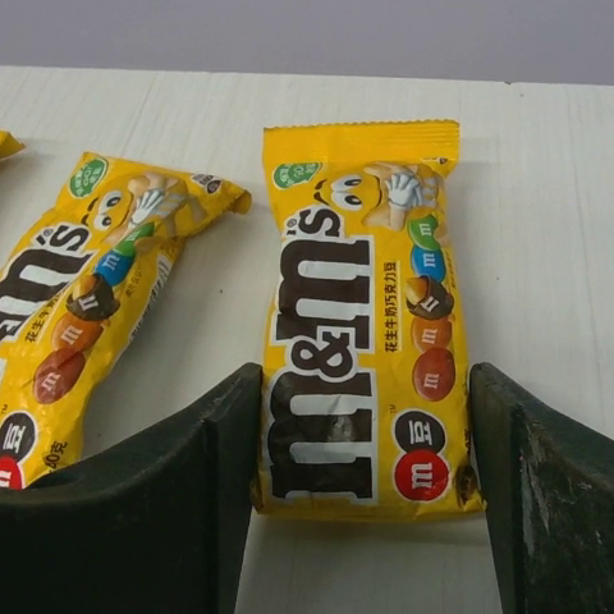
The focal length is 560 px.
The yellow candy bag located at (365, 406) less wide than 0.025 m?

no

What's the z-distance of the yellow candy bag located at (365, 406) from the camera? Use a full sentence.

In camera coordinates, the yellow candy bag located at (365, 406) has a depth of 0.127 m.

